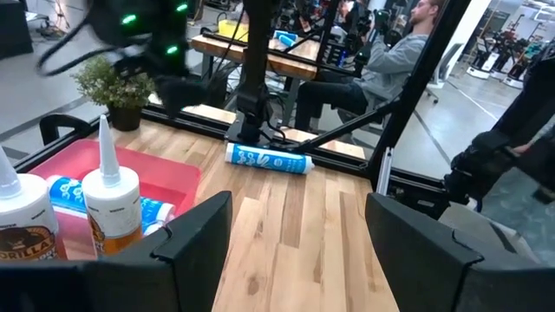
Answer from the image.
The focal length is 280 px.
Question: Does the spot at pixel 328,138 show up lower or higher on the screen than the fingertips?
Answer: In the photo, the spot at pixel 328,138 appears higher than the fingertips.

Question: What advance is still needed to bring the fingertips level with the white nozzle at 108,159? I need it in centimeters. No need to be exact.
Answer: 14 cm ahead.

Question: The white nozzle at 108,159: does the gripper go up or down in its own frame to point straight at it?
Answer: Shift down.

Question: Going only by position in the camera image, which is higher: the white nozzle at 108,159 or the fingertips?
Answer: The white nozzle at 108,159 is higher in the camera image.

